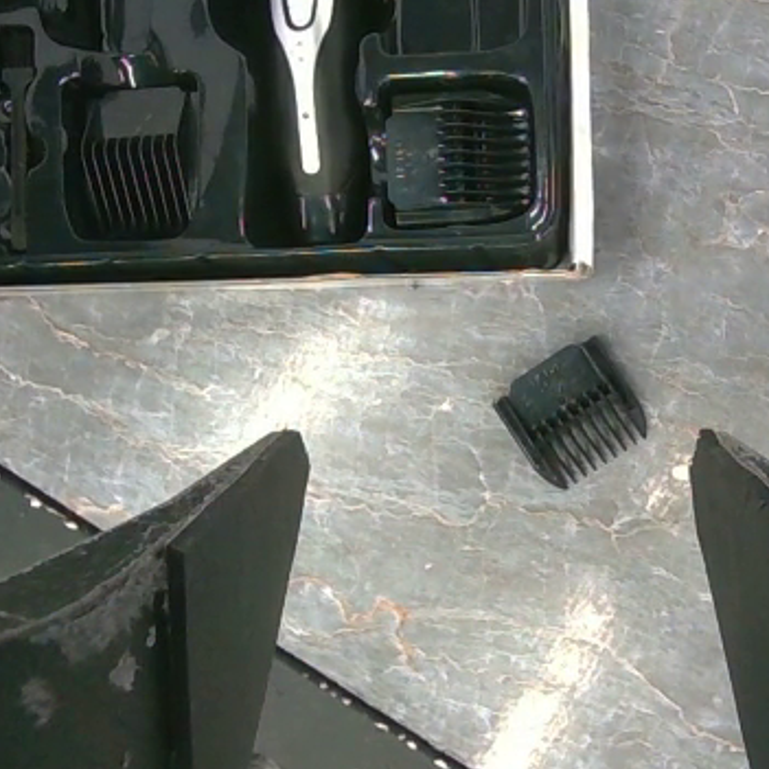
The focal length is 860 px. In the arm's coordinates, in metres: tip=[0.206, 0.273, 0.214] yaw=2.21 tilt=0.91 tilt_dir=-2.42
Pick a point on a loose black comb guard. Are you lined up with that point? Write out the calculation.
Loose black comb guard: pixel (570, 410)
Spot straight below the gripper: (551, 404)
Gap right in the image: about 0.008 m
Gap up in the image: about -0.003 m
Image right, in the arm's axes = (cos(yaw), sin(yaw)) = (cos(2.21), sin(2.21)) = (-0.597, 0.803)
Image up, in the arm's axes = (-sin(yaw), cos(yaw)) = (-0.803, -0.597)
Move = gap right * image right + gap up * image up = 0.008 * (-0.597, 0.803) + (-0.003) * (-0.803, -0.597) = (-0.002, 0.008) m
Goal = tip + move = (0.206, 0.273) + (-0.002, 0.008) = (0.204, 0.281) m
Length of the move = sqrt((-0.002)^2 + 0.008^2) = 0.008 m
Lined up (within 0.02 m)? 0.008 < 0.02, so yes
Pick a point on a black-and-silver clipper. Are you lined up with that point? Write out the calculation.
Black-and-silver clipper: pixel (299, 25)
Spot straight below the gripper: (551, 404)
Gap right in the image: about -0.088 m
Gap up in the image: about 0.138 m
Image right, in the arm's axes = (cos(yaw), sin(yaw)) = (cos(2.21), sin(2.21)) = (-0.597, 0.803)
Image up, in the arm's axes = (-sin(yaw), cos(yaw)) = (-0.803, -0.597)
Move = gap right * image right + gap up * image up = -0.088 * (-0.597, 0.803) + 0.138 * (-0.803, -0.597) = (-0.058, -0.153) m
Goal = tip + move = (0.206, 0.273) + (-0.058, -0.153) = (0.148, 0.120) m
Length of the move = sqrt((-0.058)^2 + (-0.153)^2) = 0.164 m
Lined up (within 0.02 m)? 0.164 >= 0.02, so no
